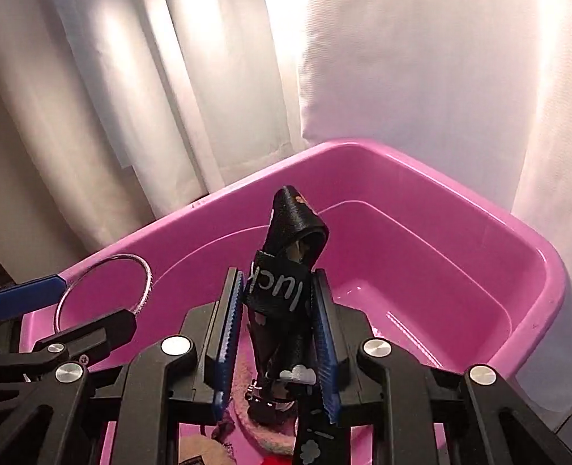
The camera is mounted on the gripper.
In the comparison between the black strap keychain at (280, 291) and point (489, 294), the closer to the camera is the black strap keychain at (280, 291).
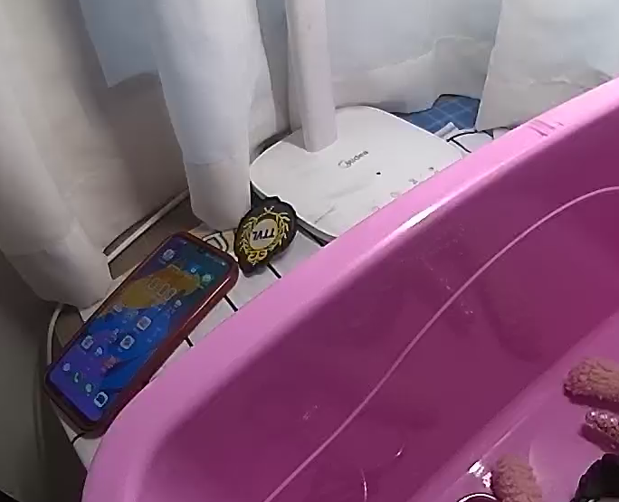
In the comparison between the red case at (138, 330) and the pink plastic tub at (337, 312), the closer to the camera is the pink plastic tub.
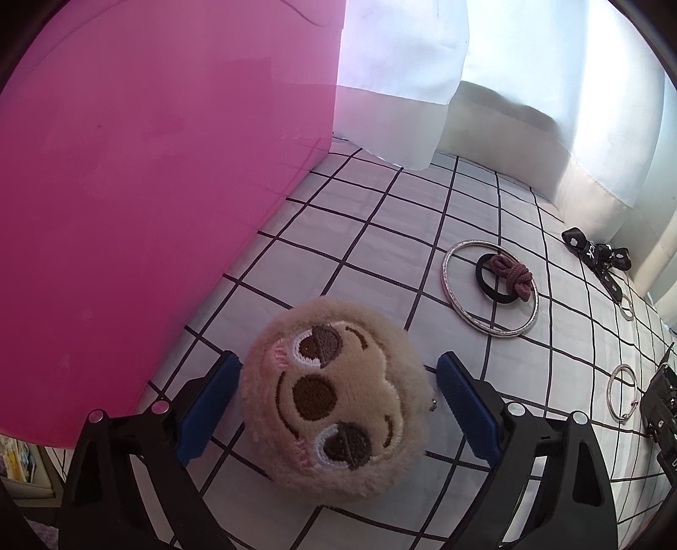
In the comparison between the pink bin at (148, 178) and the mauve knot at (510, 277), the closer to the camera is the pink bin.
